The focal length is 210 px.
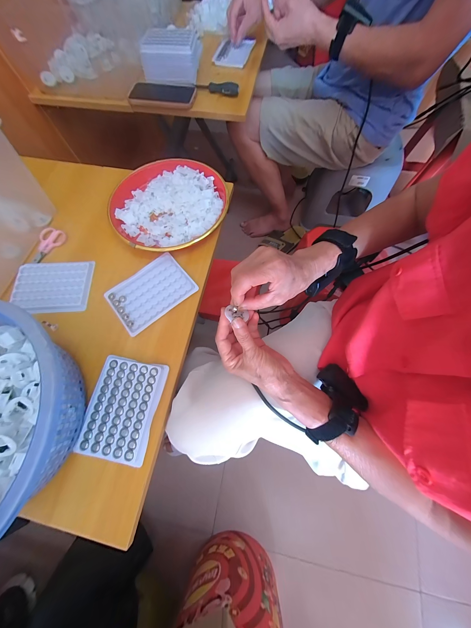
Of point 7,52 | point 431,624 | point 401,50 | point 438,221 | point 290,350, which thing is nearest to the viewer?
point 438,221

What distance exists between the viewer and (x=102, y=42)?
0.558 metres

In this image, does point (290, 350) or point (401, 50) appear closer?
point (290, 350)

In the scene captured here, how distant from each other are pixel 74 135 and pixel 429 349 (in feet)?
3.348

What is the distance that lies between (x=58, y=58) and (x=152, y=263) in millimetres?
654

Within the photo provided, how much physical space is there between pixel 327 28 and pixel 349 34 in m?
0.050

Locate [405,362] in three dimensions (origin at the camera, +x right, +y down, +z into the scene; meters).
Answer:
(0.187, 0.054, 0.230)

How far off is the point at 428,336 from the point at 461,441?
9.1 cm

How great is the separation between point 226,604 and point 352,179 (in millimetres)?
1193

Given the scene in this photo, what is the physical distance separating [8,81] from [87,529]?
0.923m

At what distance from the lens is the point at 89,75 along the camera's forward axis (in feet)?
1.788

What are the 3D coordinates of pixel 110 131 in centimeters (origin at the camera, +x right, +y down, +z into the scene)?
(-40.5, -58.8, 67.7)

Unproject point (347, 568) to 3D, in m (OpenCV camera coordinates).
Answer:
(0.317, 0.718, 0.587)

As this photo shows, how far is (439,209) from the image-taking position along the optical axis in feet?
0.697

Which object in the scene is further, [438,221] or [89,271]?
[89,271]

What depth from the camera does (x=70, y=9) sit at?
55.4 cm

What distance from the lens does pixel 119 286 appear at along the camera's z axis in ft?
1.159

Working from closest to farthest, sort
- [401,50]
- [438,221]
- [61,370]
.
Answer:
[438,221]
[61,370]
[401,50]

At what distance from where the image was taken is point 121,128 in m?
0.676

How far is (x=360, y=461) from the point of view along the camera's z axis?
0.240 meters

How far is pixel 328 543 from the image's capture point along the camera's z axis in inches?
25.62

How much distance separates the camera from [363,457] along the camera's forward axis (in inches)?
9.38
